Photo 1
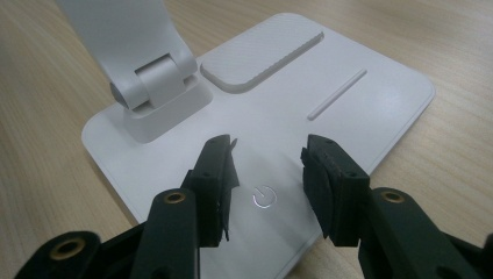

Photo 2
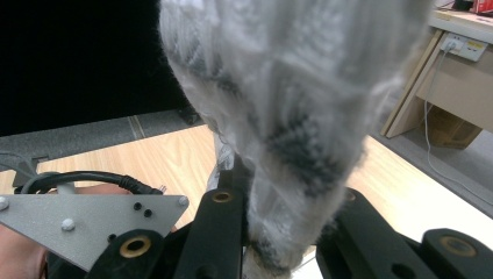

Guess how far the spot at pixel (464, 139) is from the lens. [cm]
161.3 cm.
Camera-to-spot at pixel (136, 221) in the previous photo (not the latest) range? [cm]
11.7 cm.
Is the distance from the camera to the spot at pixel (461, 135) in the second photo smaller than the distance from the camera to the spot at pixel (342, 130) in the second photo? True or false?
False.
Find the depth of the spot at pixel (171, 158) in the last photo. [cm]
38.3 cm.
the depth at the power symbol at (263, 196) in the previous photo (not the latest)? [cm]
10.7 cm.
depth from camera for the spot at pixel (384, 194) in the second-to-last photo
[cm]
6.6 cm.
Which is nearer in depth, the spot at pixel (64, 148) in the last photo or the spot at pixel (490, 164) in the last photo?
The spot at pixel (64, 148) in the last photo.
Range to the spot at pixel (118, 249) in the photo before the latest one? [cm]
6.0 cm.
